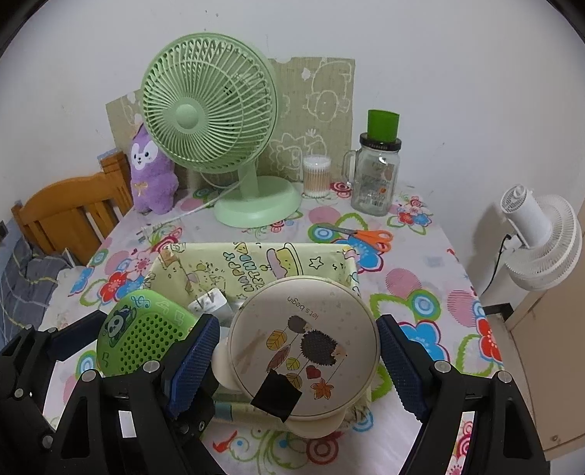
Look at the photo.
- How far away does the round cream hedgehog-print container at pixel [303, 346] sit from the point where this was shot? Report lengths in meters. Use a full sentence.
- The range from the camera to the round cream hedgehog-print container at pixel [303, 346] is 0.101m.
- How far are the round cream hedgehog-print container at pixel [303, 346] and pixel [415, 153] from each other? Report lengths in meters. Use a full sentence.
- The vector from the round cream hedgehog-print container at pixel [303, 346] to pixel [415, 153] has a length of 0.532m.
- In three-dimensional space, how far apart are pixel [218, 426] and pixel [334, 334]? Report lengths in meters. Use a full sentence.
- Pixel [334, 334] lies at a distance from pixel [218, 426] of about 0.178m.
- Depth to pixel [334, 334], please. Report lengths in meters. Use a full sentence.
- The z-distance from the camera to pixel [334, 334] is 0.104m.
- Work out which of pixel [415, 153] and pixel [218, 426] is closer to the camera. Use a full sentence.
- Of pixel [415, 153] and pixel [218, 426], the lower depth value goes to pixel [218, 426].
